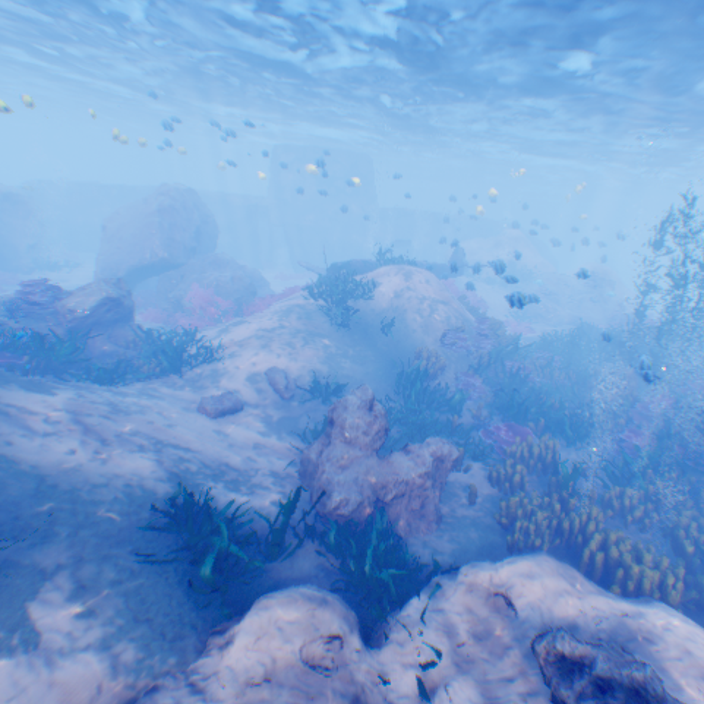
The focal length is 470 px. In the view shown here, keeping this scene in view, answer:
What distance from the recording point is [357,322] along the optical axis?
17326 mm

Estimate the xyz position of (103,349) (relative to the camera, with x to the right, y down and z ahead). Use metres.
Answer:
(-7.65, -0.17, 15.27)

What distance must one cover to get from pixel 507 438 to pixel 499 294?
2364 cm

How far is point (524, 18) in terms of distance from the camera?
566 inches

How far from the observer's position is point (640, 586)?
7.49 metres

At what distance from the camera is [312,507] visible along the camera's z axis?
925 cm

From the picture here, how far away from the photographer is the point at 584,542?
881 cm

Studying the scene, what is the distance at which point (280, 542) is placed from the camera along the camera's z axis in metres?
7.71

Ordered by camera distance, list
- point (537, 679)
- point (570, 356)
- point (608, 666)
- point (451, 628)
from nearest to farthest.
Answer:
point (608, 666), point (537, 679), point (451, 628), point (570, 356)

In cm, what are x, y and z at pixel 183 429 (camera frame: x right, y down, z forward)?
(-355, 161, 1054)

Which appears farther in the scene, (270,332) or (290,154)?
(290,154)

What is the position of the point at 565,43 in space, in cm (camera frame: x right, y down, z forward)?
(789, -1137, 1581)

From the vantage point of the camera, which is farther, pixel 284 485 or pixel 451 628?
pixel 284 485

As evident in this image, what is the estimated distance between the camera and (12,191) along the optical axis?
28483 mm

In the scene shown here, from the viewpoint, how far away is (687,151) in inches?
1198

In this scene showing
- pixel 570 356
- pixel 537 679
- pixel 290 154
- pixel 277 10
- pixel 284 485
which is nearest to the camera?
pixel 537 679

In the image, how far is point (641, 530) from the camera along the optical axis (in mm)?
9601

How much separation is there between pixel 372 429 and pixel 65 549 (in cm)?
527

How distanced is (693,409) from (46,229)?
43.8 meters

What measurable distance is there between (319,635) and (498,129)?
3408 cm

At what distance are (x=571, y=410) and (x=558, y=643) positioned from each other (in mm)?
10353

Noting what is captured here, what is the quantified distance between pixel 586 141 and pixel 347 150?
2976 cm
